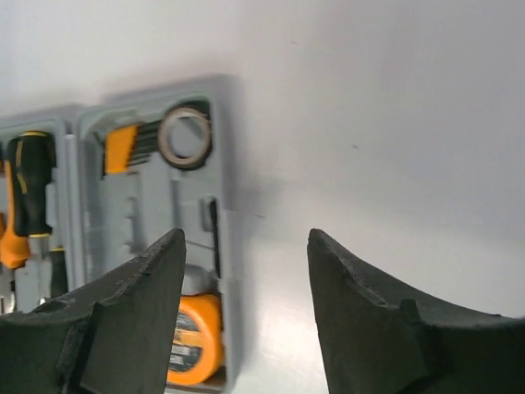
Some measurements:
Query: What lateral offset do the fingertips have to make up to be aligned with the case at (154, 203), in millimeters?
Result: left 64 mm
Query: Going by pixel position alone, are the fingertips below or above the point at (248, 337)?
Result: above
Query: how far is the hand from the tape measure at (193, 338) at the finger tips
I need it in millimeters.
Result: 115 mm
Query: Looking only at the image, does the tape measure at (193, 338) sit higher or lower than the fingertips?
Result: lower
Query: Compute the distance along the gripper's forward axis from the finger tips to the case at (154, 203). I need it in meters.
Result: 0.072 m
